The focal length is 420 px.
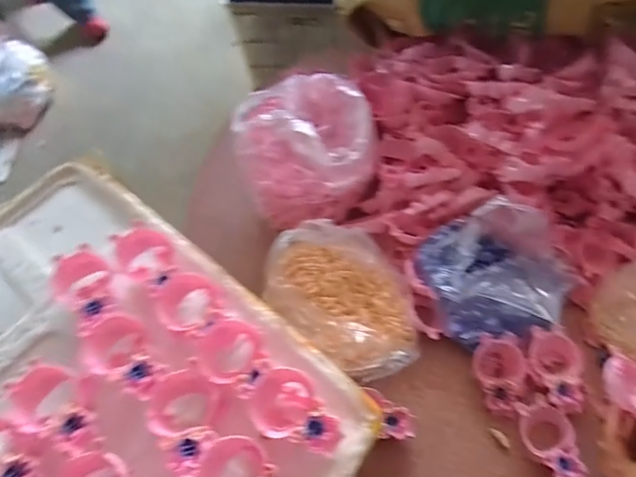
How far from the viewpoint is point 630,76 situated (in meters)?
0.566

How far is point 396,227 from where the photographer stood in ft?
2.028

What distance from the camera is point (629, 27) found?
55.3 cm

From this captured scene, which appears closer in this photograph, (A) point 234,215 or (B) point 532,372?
(B) point 532,372

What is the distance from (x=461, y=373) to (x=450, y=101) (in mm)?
428

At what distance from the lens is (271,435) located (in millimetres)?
389

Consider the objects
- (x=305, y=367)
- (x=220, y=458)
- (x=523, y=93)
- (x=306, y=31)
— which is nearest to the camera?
(x=220, y=458)

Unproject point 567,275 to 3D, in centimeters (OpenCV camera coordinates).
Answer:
(33.6, 5.0, 53.9)

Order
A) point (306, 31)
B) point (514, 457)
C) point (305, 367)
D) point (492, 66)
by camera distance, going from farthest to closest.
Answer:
point (306, 31), point (492, 66), point (514, 457), point (305, 367)

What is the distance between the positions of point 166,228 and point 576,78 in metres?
0.625

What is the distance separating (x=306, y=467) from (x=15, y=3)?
266.5 centimetres

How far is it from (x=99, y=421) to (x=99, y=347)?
0.255 ft

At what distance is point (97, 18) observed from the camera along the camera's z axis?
2265 millimetres

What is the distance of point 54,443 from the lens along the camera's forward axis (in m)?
0.419

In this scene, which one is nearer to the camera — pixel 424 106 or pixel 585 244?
pixel 585 244

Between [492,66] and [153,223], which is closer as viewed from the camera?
[153,223]

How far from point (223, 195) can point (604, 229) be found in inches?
24.14

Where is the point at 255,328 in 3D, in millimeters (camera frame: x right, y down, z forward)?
(-65, 96, 456)

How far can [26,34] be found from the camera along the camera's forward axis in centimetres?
191.1

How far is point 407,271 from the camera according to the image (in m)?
0.594

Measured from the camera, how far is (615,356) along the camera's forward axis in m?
0.436

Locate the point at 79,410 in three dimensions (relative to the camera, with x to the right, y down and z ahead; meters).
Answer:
(-0.226, 0.164, 0.424)

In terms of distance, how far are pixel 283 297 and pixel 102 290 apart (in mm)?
210
